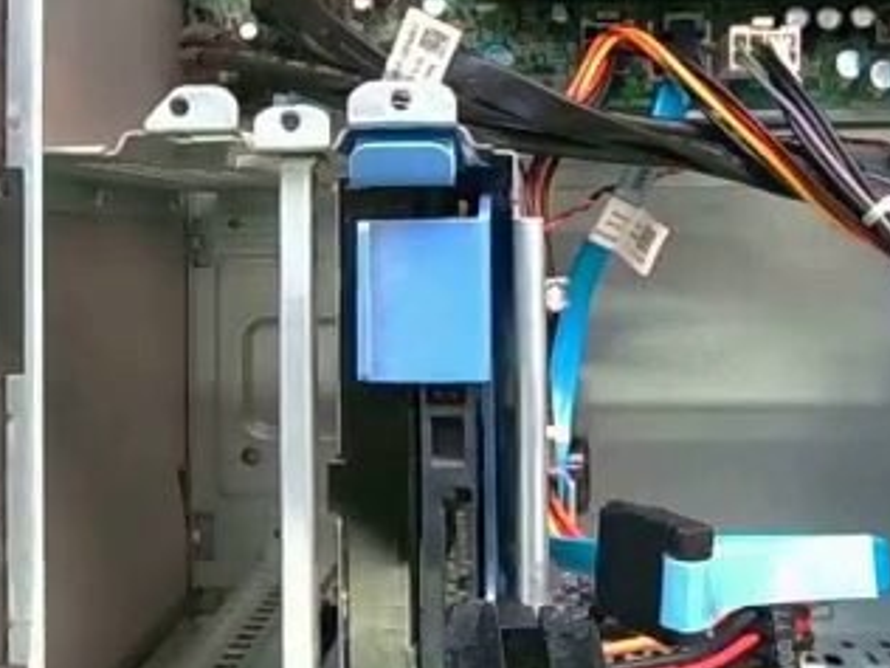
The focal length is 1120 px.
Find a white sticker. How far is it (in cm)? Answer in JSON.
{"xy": [626, 229], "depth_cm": 28.2}
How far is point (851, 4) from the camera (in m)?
0.31
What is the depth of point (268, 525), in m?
0.33
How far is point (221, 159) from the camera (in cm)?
22.0
